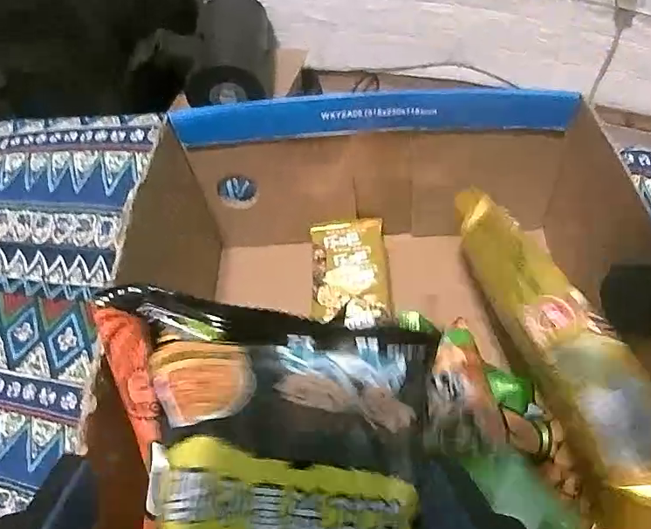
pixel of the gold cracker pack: [349, 266]
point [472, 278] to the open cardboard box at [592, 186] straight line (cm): 9.7
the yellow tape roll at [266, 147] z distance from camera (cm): Yellow tape roll not visible
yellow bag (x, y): [583, 378]
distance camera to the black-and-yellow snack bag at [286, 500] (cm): 13.3
